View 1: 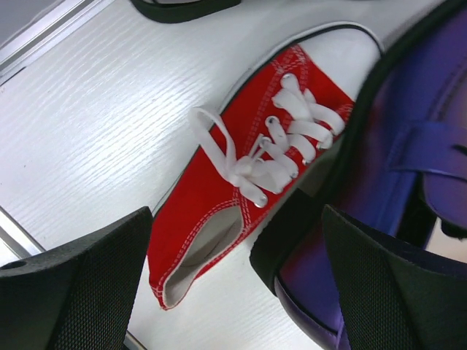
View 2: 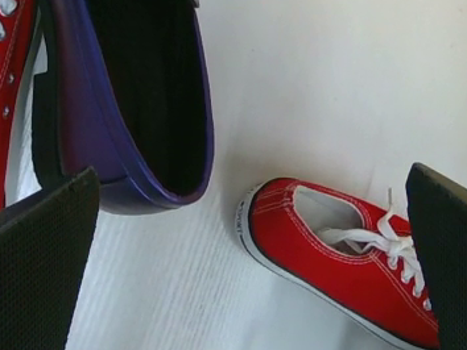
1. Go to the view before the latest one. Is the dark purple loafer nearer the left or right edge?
right
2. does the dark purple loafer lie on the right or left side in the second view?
left
